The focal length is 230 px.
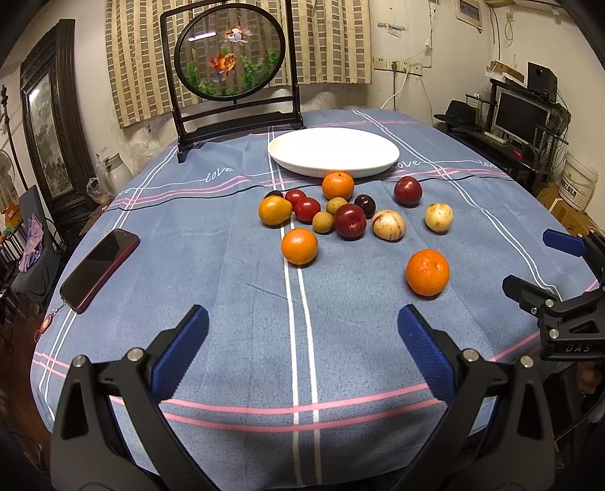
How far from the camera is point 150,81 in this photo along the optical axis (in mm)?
816

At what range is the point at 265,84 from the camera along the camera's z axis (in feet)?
1.706

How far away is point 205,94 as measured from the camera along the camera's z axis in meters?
0.497

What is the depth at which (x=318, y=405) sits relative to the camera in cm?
12.1

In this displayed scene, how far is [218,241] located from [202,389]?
18.0 centimetres

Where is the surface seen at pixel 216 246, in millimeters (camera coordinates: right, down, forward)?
(-103, 9, 269)

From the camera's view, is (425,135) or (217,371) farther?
(425,135)

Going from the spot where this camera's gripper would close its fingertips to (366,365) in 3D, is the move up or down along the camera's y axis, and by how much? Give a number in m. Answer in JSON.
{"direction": "down", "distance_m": 0.056}

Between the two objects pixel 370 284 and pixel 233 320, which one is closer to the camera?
pixel 233 320

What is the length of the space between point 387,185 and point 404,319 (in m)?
0.287

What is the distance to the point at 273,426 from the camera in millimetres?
113

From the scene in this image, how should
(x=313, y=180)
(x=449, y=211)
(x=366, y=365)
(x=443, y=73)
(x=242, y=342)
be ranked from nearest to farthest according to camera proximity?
1. (x=366, y=365)
2. (x=242, y=342)
3. (x=449, y=211)
4. (x=313, y=180)
5. (x=443, y=73)

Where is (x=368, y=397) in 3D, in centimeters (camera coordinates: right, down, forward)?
(4.3, 10.3, 12.2)

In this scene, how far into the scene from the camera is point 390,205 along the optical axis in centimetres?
31.2

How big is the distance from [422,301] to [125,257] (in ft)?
1.233

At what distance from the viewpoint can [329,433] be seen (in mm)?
105

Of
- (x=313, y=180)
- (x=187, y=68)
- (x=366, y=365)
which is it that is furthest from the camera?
(x=187, y=68)

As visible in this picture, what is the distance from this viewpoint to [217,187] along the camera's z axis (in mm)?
385

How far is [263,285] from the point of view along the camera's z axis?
21.9 cm

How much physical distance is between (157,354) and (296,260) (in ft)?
0.563

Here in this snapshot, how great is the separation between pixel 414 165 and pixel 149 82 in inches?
51.38

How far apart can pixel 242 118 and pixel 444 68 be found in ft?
4.556

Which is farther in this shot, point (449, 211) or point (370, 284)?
point (449, 211)

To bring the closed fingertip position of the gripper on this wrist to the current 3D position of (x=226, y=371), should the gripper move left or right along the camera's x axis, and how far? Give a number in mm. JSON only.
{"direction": "left", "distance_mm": 58}

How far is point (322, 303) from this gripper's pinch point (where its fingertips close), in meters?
0.077

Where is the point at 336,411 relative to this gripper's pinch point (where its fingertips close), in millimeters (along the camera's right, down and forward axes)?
(22, 74, -14)

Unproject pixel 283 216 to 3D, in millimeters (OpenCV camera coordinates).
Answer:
(-23, -29, 283)
